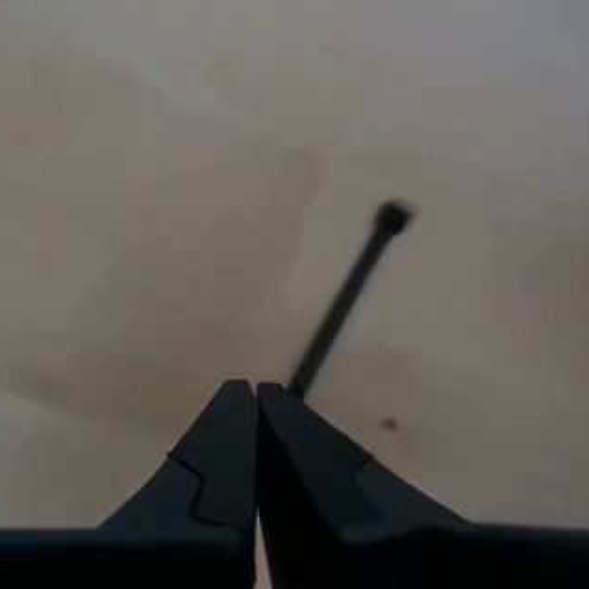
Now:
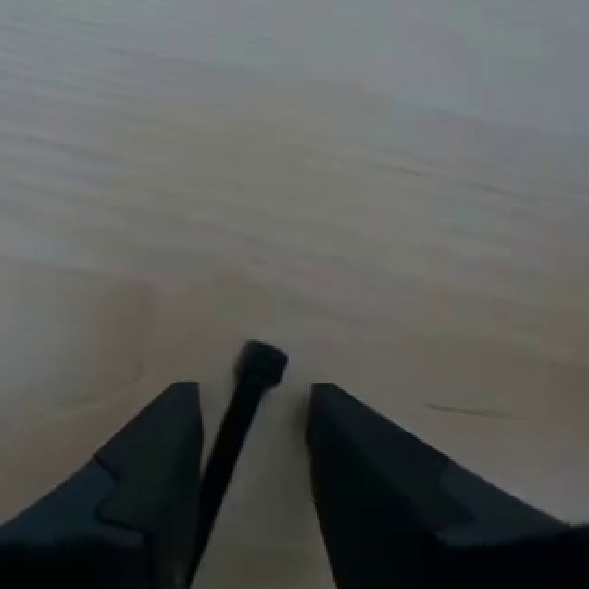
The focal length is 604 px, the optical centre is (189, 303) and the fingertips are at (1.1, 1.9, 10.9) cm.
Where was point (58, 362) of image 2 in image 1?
[241, 203]
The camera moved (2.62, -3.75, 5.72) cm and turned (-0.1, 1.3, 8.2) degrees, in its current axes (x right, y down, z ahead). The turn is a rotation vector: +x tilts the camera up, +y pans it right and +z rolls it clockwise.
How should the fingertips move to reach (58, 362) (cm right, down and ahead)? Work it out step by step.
Match in image 1: (241, 203)
Lens distortion: small
With the camera's turn undone = (241, 203) rotated by (0.1, -1.3, -8.2) degrees = (212, 197)
Parallax in y = 197 - 362 = -165 px
Pixels from centre = 197 - 303 = -106 px
Depth = (focal length · move down - pixels from centre · move ahead) / parallax = (604 · (-3.75) - (-106) · 5.72) / (-165) = (-2265 - (-606.32)) / (-165) = -1658.68 / (-165) = 10.1 cm
Right of the camera = (x - centre x) · depth / focal length = (58 - 189) · 10.1 / 604 = -2.2 cm
Down from the camera = (y - centre y) · depth / focal length = (362 - 303) · 10.1 / 604 = 1.0 cm
Offset = (right, down, depth) - fingertips = (-2.2, 1.0, 10.1) - (1.1, 1.9, 10.9) = (-3.3, -0.9, -0.8) cm
Is that point where the fingertips would close? maybe
